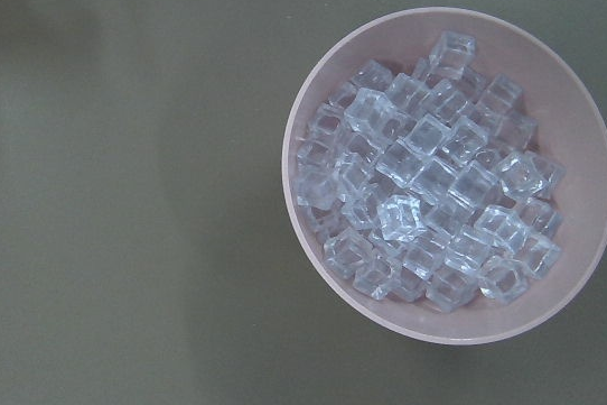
What's the actual width across the ice at 502,276?
~1.2 inches
